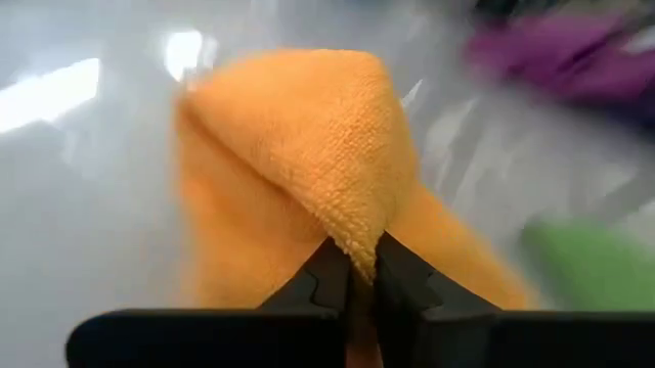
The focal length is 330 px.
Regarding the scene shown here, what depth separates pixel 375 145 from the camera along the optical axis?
0.398 feet

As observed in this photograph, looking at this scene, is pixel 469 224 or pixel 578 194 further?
pixel 578 194

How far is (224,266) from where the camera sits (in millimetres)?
161

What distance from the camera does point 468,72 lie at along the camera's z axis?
0.420m

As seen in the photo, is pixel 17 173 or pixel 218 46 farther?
pixel 218 46

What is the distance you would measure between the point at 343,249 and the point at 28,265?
6.43 inches

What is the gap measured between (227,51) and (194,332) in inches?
12.46

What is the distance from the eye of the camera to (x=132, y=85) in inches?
9.72

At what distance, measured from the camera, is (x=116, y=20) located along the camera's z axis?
292 mm

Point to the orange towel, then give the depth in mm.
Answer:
(357, 240), 94 mm

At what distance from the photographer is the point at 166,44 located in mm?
290

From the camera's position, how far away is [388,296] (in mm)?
76

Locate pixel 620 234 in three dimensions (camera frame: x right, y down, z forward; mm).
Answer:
(258, 42, 291)

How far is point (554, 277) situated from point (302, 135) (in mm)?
221

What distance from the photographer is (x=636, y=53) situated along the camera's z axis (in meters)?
0.368

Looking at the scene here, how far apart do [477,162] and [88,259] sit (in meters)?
0.297

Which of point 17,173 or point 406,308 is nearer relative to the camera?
point 406,308

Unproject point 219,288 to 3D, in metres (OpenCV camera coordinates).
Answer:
(-0.053, 0.049, 0.158)
